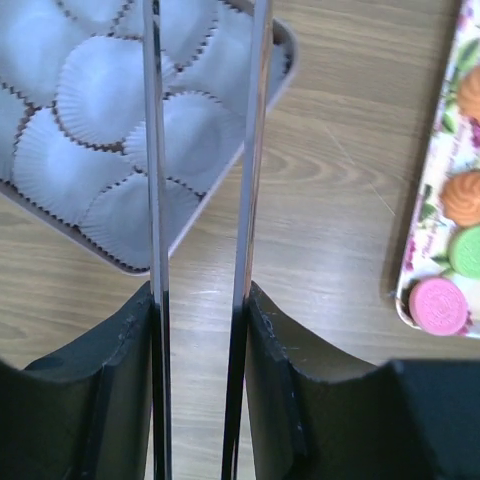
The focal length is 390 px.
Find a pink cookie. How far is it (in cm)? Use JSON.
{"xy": [438, 305], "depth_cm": 30.2}
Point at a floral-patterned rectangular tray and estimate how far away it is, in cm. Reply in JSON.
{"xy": [460, 145], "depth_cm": 29.6}
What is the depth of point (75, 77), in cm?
25.6
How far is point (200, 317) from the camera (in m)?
0.32
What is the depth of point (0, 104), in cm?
25.8
